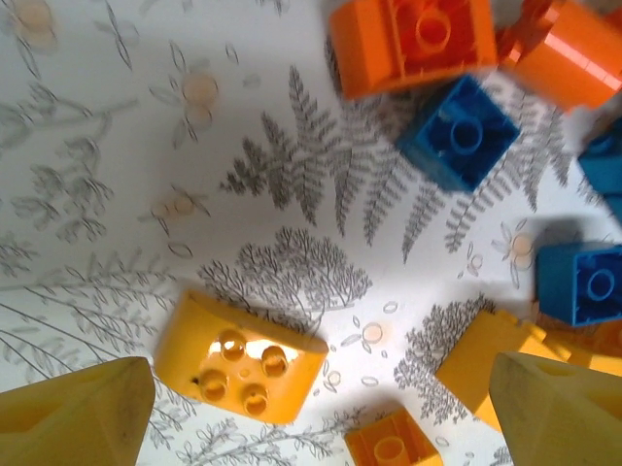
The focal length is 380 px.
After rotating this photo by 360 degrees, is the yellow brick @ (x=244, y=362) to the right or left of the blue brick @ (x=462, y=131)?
left

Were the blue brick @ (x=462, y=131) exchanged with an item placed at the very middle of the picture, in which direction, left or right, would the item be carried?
right

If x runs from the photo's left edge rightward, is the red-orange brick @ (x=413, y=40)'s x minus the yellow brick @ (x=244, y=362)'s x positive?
yes

